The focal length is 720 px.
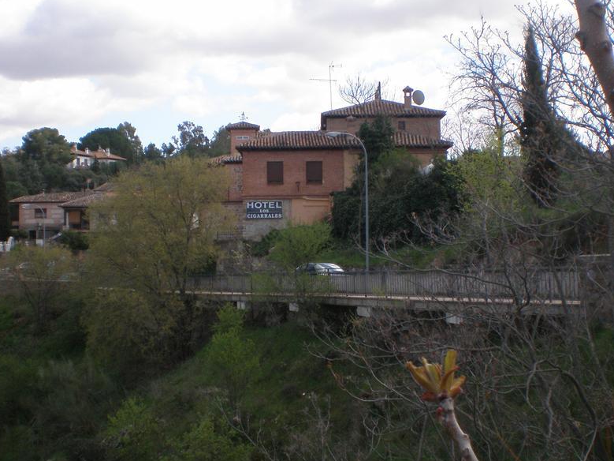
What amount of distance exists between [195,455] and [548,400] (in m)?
13.2

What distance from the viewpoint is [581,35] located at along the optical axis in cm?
230

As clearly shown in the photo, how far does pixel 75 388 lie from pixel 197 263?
8.02 metres

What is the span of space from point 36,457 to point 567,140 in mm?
25401

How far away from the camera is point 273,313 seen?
94.4 feet

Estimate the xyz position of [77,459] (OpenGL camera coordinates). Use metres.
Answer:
(-7.24, -7.19, -22.73)

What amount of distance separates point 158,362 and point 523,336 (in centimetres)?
2436

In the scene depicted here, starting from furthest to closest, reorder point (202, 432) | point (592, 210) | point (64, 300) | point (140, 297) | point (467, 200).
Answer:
point (64, 300) → point (140, 297) → point (467, 200) → point (202, 432) → point (592, 210)

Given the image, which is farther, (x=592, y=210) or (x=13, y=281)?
(x=13, y=281)

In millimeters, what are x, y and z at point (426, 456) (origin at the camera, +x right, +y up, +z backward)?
(2205, -4156, -13363)

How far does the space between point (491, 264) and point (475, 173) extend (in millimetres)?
12697

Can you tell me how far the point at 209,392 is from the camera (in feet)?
81.8

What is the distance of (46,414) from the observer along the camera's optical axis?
2917cm

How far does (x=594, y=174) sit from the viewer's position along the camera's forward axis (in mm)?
9605

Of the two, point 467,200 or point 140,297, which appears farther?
point 140,297

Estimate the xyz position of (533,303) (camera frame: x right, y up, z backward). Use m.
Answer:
(3.35, -1.08, -10.69)

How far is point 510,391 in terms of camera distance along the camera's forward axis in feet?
29.4

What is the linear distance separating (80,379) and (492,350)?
2298 cm

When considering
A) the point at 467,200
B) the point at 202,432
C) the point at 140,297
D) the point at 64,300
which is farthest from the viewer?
the point at 64,300

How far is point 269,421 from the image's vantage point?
71.1ft

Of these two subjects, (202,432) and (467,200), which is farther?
(467,200)

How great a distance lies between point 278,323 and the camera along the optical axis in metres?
28.7

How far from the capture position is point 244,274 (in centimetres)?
3190
